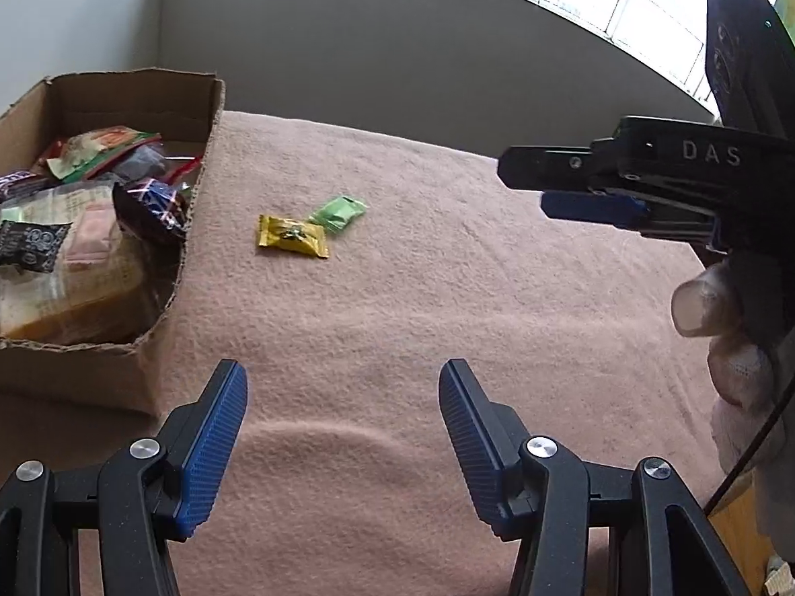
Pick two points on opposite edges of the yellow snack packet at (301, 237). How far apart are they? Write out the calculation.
Actual span ≈ 4.6 cm
Opposite edges: (258, 229), (326, 242)
Span in pixels = √((326 - 258)² + (242 - 229)²) = 69 px
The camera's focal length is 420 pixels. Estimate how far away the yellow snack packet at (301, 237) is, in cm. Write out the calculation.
Depth = focal length · actual span / span in pixels = 420 · 4.6 / 69 = 28.0 cm
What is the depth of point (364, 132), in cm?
41.2
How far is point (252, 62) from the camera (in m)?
0.73
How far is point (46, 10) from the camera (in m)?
0.28
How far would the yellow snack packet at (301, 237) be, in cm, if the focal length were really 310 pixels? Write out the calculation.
Depth = focal length · actual span / span in pixels = 310 · 4.6 / 69 = 20.7 cm
